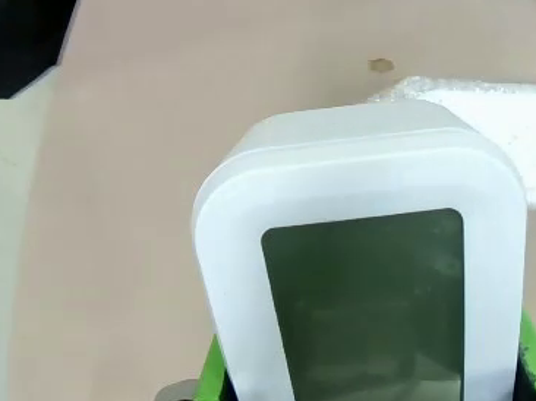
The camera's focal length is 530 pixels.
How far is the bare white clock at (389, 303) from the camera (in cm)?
11.3
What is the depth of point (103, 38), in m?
0.375
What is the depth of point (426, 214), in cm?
10.1
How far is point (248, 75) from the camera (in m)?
0.374
